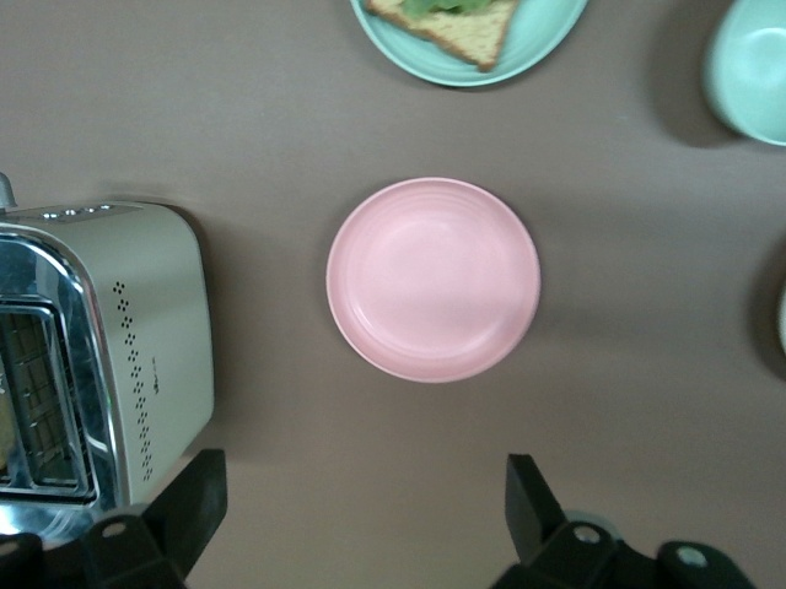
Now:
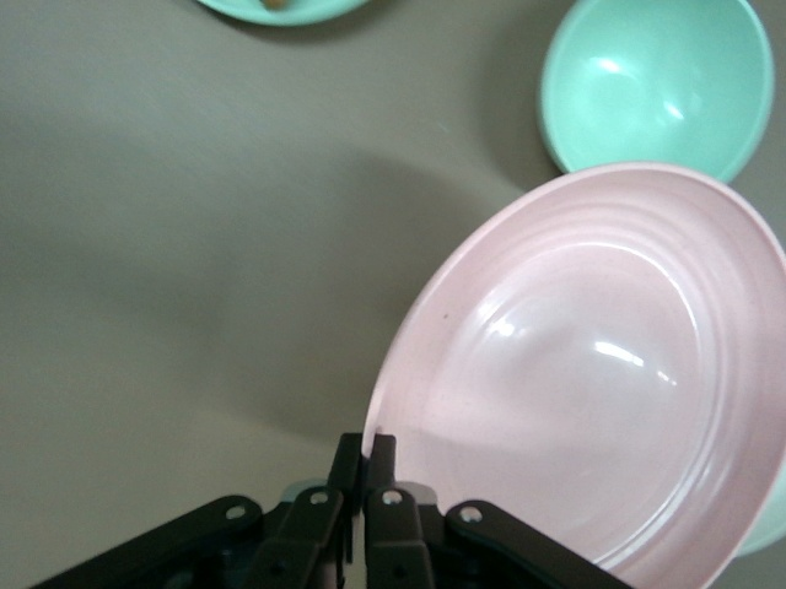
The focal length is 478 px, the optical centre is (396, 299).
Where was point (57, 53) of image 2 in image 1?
[344, 146]
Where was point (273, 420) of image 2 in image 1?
[531, 357]
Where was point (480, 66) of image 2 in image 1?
[644, 61]
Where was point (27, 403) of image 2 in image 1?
[366, 380]
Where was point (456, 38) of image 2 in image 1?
[621, 46]
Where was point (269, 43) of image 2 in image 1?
[483, 94]
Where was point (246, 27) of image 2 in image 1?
[466, 89]
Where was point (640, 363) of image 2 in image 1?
out of view
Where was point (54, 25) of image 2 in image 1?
[340, 128]
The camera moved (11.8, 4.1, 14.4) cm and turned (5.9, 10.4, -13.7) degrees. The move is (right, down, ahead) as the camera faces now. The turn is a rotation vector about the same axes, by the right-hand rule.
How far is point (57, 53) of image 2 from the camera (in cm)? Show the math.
In image 1: (344, 146)
Lens distortion: small
With the camera's turn undone = (344, 146) rotated by (-5.9, -10.4, 13.7) degrees = (290, 176)
Shift in x = 290 - 57 = 233 px
Pixels from centre = 290 - 396 = -106 px
Depth = (focal length × move right - pixels from centre × move ahead) / shift = (478 × 11.8 - (-106) × 14.4) / 233 = (5640.4 - (-1526.4)) / 233 = 7166.8 / 233 = 30.8 cm
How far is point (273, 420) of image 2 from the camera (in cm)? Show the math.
In image 1: (531, 357)
Lens distortion: small
With the camera's turn undone = (531, 357) rotated by (-5.9, -10.4, 13.7) degrees = (420, 425)
Shift in x = 420 - 273 = 147 px
Pixels from centre = 420 - 396 = 24 px
Depth = (focal length × move right - pixels from centre × move ahead) / shift = (478 × 11.8 - 24 × 14.4) / 147 = (5640.4 - 345.6) / 147 = 5294.8 / 147 = 36.0 cm
